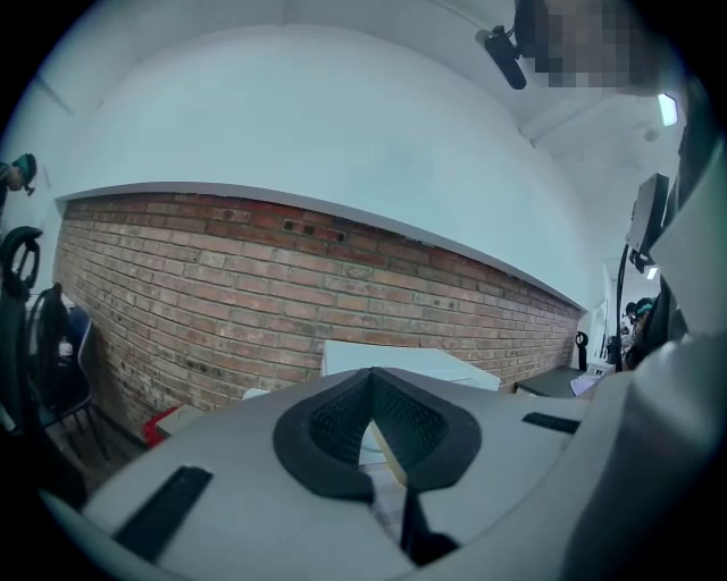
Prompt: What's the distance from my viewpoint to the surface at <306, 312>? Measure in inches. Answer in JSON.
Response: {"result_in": 23.0}

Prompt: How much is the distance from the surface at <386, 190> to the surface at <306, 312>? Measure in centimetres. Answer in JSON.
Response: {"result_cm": 50.5}

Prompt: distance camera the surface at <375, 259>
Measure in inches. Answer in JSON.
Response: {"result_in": 25.8}

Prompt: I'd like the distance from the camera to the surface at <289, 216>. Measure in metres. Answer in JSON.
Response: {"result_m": 0.579}

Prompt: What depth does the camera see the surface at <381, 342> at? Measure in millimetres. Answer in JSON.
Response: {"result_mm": 648}

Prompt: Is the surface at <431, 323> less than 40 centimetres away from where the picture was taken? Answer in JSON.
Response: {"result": false}

